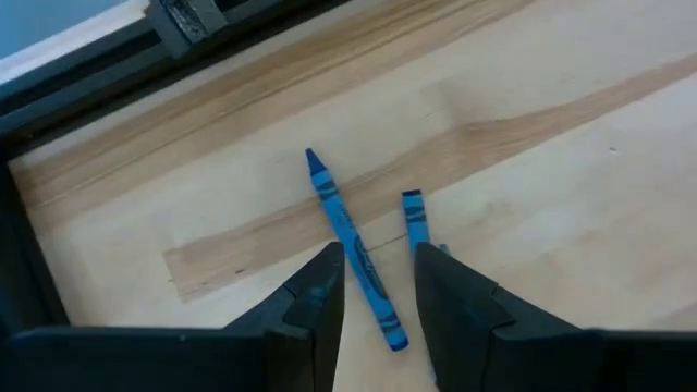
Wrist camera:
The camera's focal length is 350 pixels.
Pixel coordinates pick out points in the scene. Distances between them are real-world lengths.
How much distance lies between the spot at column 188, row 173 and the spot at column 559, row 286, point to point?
0.166 m.

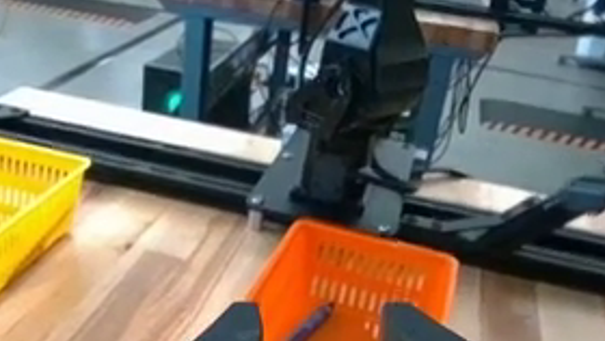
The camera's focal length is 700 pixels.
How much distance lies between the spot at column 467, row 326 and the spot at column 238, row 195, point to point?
0.222 m.

